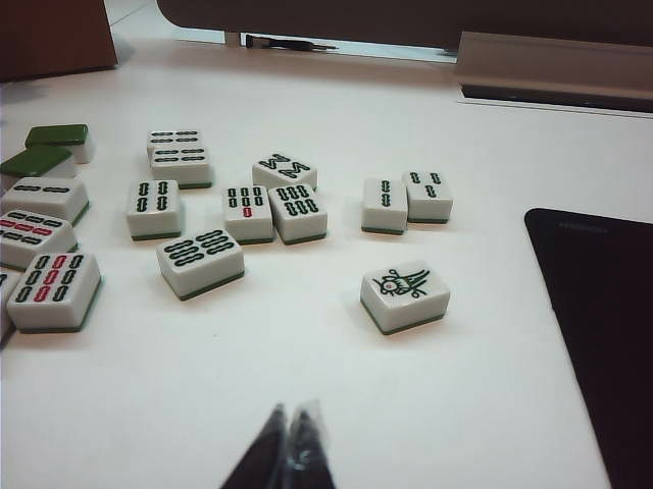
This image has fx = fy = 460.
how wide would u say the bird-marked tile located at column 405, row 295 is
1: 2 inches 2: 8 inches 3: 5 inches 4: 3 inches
1

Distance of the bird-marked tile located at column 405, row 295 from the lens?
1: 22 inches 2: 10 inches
2

